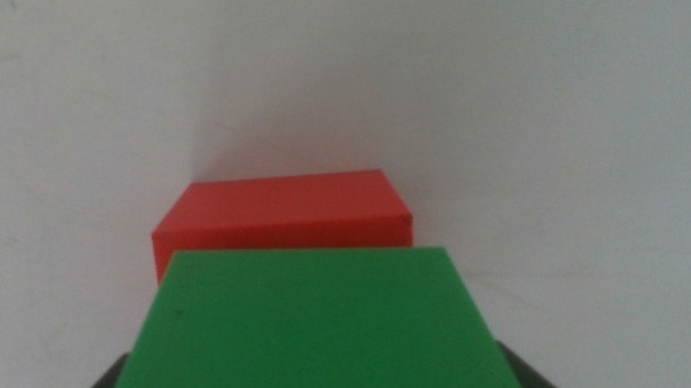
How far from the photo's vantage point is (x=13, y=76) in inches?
6.77

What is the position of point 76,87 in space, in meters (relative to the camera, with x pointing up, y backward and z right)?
(0.027, -0.173, -0.067)

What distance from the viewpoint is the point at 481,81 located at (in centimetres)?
18.0

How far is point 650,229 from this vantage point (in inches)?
7.41

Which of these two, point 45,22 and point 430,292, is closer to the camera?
point 430,292

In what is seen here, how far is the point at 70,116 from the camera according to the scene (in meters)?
0.175

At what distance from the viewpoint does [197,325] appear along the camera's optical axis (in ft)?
0.351

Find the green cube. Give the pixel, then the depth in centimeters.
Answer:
(317, 364), 9.8 centimeters

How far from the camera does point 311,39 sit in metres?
0.176

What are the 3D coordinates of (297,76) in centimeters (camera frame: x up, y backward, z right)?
(2.9, -17.7, -1.2)

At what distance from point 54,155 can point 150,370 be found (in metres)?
0.101

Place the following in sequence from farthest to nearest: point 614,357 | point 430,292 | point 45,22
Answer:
point 614,357, point 45,22, point 430,292

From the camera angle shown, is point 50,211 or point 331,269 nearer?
point 331,269

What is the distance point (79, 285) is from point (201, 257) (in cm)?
6.6

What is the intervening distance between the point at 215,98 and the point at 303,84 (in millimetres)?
23

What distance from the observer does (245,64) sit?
17.6 cm

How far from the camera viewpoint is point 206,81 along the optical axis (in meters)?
0.176

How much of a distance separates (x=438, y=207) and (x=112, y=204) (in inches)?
3.35

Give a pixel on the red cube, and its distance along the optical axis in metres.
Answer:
[285,218], 0.144 metres
